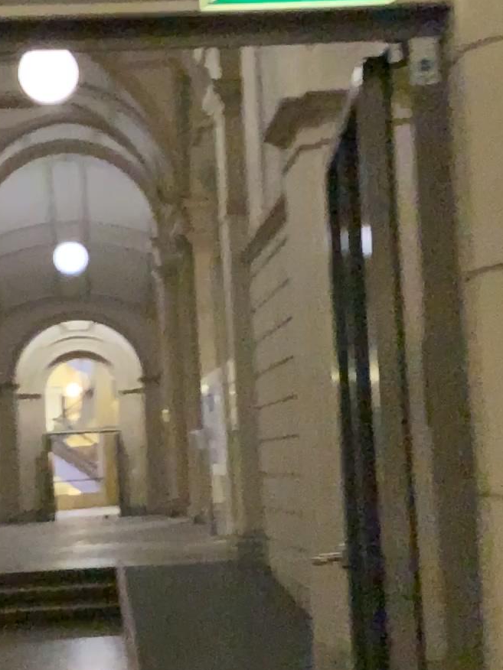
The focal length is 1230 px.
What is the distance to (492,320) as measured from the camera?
2.28 m

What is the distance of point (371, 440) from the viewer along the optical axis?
279 cm

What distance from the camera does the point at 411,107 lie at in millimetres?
2498

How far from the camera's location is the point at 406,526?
8.89 feet
